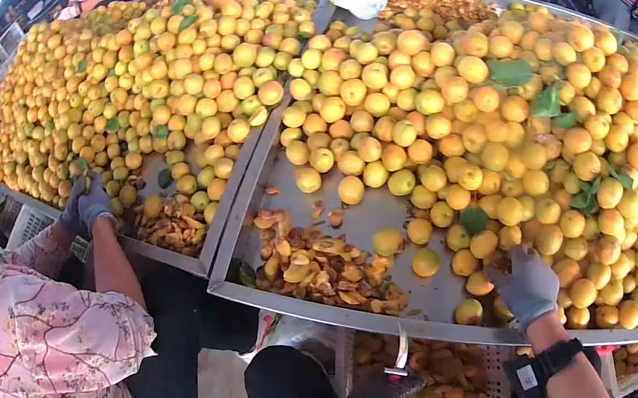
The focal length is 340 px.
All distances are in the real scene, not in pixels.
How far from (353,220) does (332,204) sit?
2.05 inches

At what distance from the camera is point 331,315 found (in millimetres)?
466

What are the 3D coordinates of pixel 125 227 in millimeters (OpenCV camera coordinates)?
(-414, 60, 624)

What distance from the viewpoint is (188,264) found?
530mm

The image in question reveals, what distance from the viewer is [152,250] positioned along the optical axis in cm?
54.7

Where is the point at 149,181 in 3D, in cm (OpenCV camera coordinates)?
(-39.2, -3.7, 69.9)

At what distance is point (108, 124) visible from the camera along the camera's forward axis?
0.754 metres

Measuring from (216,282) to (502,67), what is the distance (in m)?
0.601

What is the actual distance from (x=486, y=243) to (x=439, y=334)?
0.517 ft

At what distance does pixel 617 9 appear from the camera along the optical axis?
815mm

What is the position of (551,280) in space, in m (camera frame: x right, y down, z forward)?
(0.312, 0.116, 0.367)

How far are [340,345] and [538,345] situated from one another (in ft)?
1.217

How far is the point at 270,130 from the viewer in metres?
0.634

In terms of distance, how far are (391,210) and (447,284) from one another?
0.175 metres

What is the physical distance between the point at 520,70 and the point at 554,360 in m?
0.465

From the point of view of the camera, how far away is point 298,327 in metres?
0.849

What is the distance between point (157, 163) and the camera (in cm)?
71.7

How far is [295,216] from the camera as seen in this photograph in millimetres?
629
